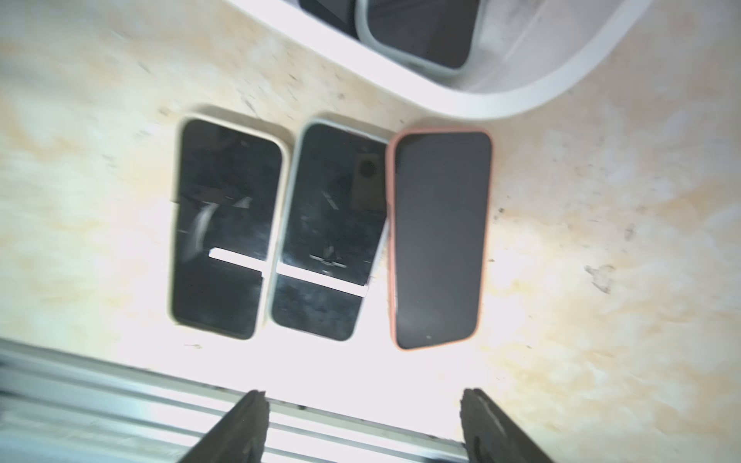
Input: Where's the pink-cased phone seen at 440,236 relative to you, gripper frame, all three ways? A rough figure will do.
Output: Approximately 0.05 m to the right, 0.01 m up and 0.11 m forward.
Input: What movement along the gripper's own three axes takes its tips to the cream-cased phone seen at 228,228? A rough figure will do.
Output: 0.10 m to the left, 0.01 m up and 0.11 m forward in the gripper frame.
